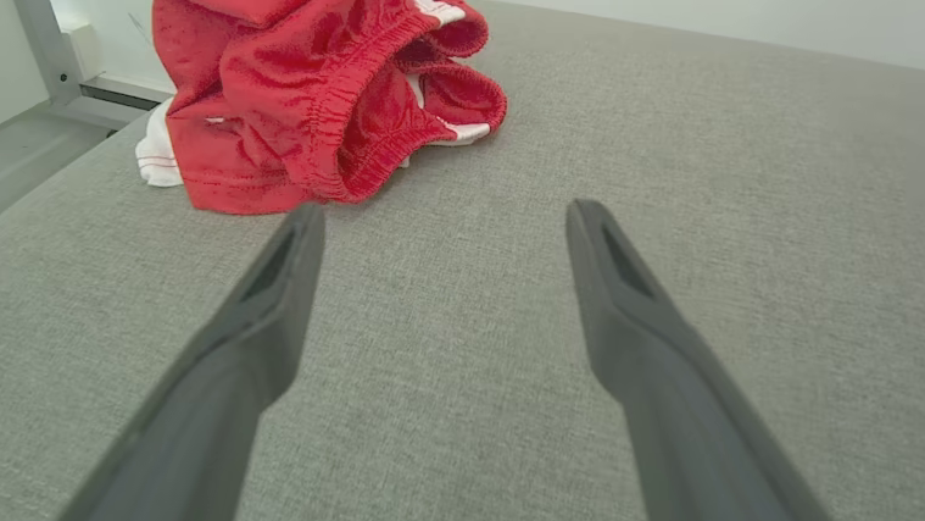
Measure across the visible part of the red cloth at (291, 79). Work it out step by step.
True size ≈ 16.0 cm
Edge pixels: (169, 132), (466, 5)
Apparent size = sqrt((466 - 169)^2 + (132 - 5)^2) = 323 px
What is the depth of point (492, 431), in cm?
20.3
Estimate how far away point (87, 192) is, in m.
0.31
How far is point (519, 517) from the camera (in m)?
0.18
